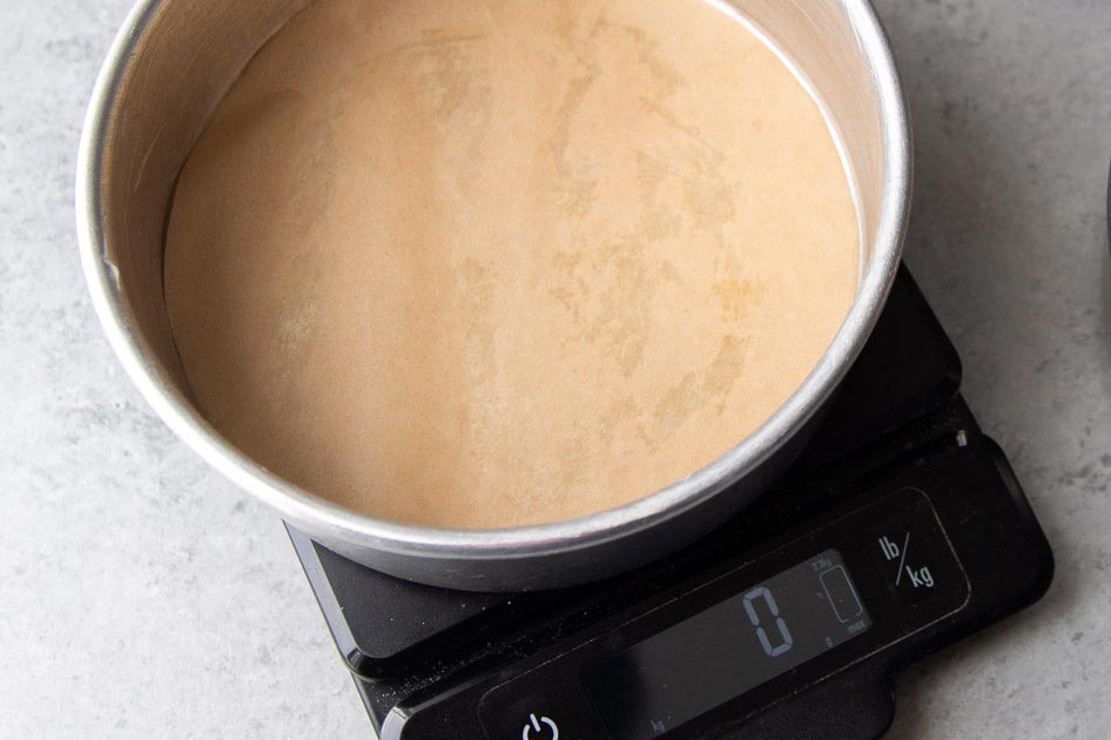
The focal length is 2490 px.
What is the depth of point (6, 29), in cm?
71.2
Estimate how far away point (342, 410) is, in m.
0.633
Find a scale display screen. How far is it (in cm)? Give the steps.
Location: (727, 651)
Edges: (600, 714), (854, 585)
Size in pixels = sqrt((854 - 600)^2 + (714 - 585)^2) = 285 px
Physical size: about 7.0 cm
Depth = focal length * physical size / size in pixels = 2490 * 7.0 / 285 = 61.2 cm
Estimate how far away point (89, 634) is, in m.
0.637
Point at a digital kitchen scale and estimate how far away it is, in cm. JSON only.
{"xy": [698, 631], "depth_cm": 61.3}
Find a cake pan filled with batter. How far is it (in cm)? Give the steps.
Location: (497, 194)
Edges: (85, 263), (903, 118)
Size in pixels = sqrt((903 - 85)^2 + (263 - 118)^2) = 831 px
Physical size: about 21.8 cm
Depth = focal length * physical size / size in pixels = 2490 * 21.8 / 831 = 65.3 cm
